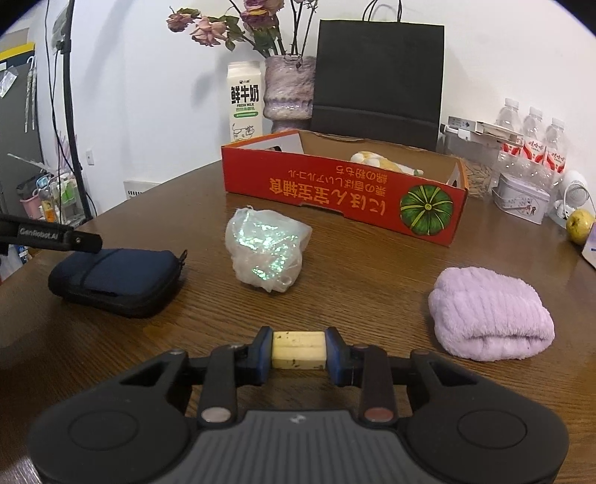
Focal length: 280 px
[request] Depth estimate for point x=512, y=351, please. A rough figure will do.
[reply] The depth is 14 centimeters.
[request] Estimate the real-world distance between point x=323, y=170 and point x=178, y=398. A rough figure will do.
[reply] approx 29 centimeters
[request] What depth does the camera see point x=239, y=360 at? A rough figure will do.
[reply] Roughly 10 centimeters from the viewpoint.
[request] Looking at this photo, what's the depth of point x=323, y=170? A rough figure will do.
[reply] Roughly 30 centimeters.
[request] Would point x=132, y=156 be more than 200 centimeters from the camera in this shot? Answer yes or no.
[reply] No
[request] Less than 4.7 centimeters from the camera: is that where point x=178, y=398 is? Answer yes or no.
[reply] No
